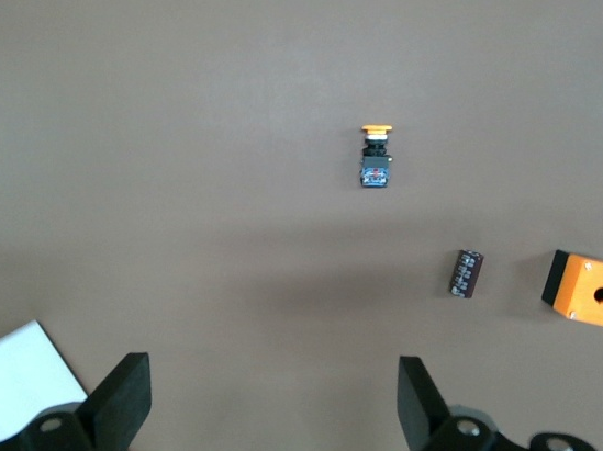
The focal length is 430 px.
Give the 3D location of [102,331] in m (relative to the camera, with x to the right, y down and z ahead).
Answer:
(-0.298, 0.159, 0.641)

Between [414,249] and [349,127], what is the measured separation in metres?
0.191

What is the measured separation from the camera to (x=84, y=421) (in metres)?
0.118

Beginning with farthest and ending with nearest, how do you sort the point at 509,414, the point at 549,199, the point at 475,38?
1. the point at 509,414
2. the point at 549,199
3. the point at 475,38

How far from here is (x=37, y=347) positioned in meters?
0.619

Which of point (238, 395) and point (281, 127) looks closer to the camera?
point (281, 127)

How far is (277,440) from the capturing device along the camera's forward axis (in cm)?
66.2

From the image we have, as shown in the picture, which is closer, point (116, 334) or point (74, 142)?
point (74, 142)

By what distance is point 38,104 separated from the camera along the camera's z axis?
581 millimetres

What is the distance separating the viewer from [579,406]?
0.626 metres

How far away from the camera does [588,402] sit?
0.624 metres

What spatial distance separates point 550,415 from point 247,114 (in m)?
0.622

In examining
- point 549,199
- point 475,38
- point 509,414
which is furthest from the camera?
point 509,414

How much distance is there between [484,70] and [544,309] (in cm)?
34.5

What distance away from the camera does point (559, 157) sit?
56.0 centimetres

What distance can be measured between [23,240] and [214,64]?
1.245ft

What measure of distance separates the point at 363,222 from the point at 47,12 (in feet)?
1.669

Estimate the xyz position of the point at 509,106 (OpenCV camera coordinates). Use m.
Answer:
(0.274, -0.157, 0.551)

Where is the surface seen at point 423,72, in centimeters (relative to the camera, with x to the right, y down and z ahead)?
(16.0, -20.0, 54.8)

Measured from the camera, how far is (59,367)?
0.640 meters

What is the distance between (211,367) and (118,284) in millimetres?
184

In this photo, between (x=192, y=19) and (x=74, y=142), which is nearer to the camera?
(x=192, y=19)

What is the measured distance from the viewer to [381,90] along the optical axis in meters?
0.555
